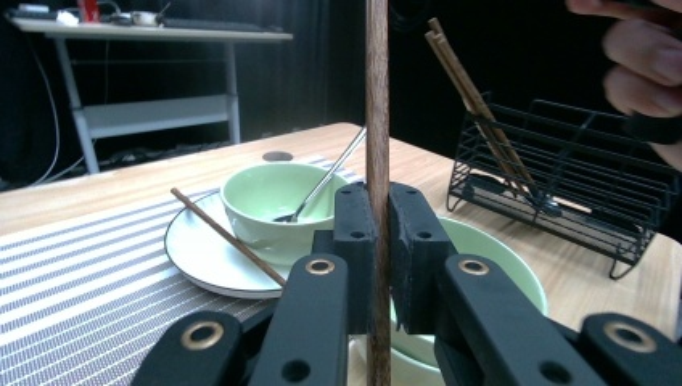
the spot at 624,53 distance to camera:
16.6 centimetres.
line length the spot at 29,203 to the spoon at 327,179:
34.2 centimetres.
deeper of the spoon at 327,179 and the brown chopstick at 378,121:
The spoon.
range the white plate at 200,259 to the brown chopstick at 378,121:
27.3 centimetres.
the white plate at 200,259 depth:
32.0 centimetres.
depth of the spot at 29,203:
39.3 centimetres.
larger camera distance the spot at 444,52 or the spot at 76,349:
The spot at 444,52.
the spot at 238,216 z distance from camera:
27.8 centimetres.
